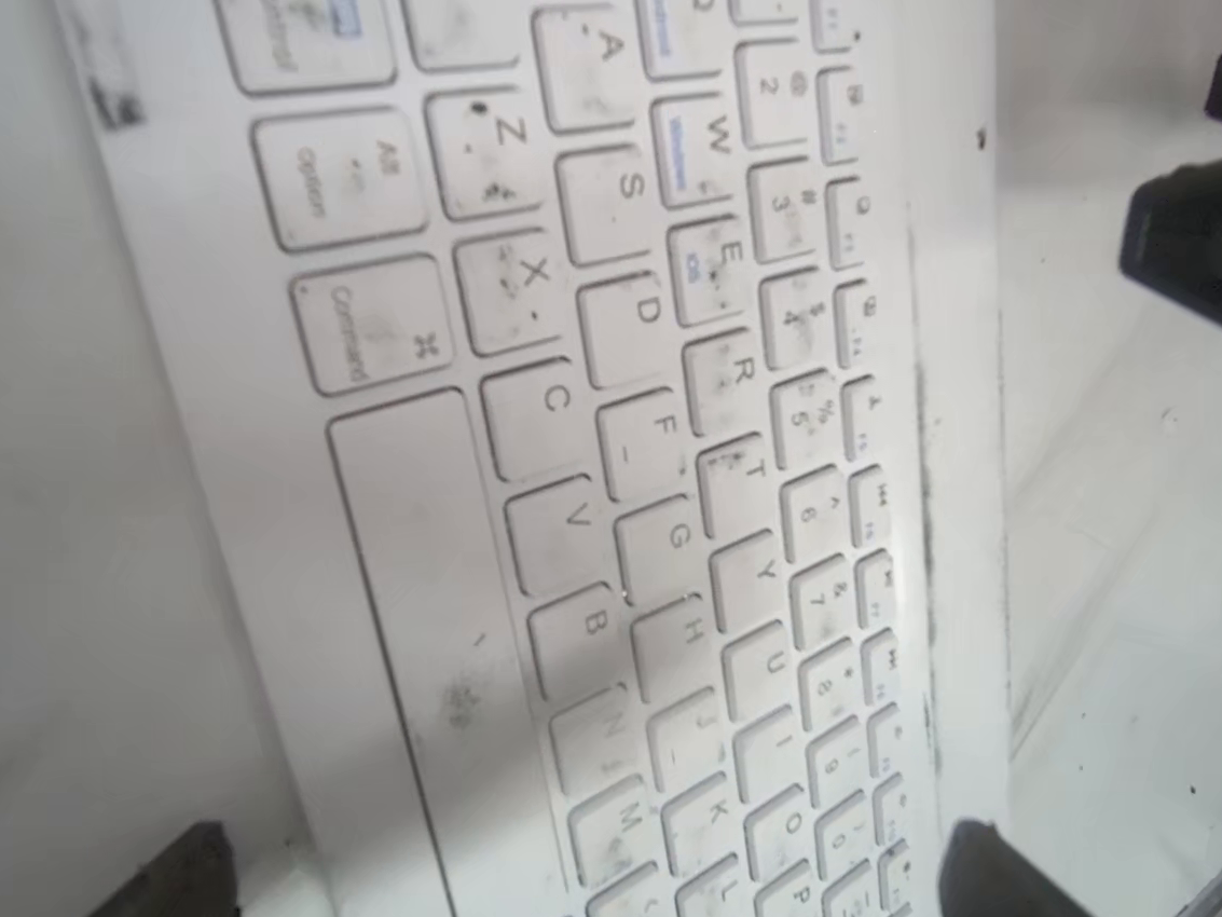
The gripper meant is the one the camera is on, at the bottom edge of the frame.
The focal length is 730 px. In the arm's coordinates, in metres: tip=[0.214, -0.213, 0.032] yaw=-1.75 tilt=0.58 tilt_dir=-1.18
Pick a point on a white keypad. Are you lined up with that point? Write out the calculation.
White keypad: pixel (628, 445)
Where the gripper would land: (527, 782)
Gap right in the image ≈ 0.018 m
Gap up in the image ≈ 0.048 m
Image right, in the arm's axes = (cos(yaw), sin(yaw)) = (cos(-1.75), sin(-1.75)) = (-0.178, -0.984)
Image up, in the arm's axes = (-sin(yaw), cos(yaw)) = (0.984, -0.178)
Move = gap right × image right + gap up × image up = 0.018 × (-0.178, -0.984) + 0.048 × (0.984, -0.178) = (0.044, -0.026) m
Target = tip + move = (0.214, -0.213) + (0.044, -0.026) = (0.258, -0.239) m
Length of the move = √(0.044² + (-0.026)²) = 0.051 m
Lined up (within 0.02 m)? 0.051 ≥ 0.02, so no
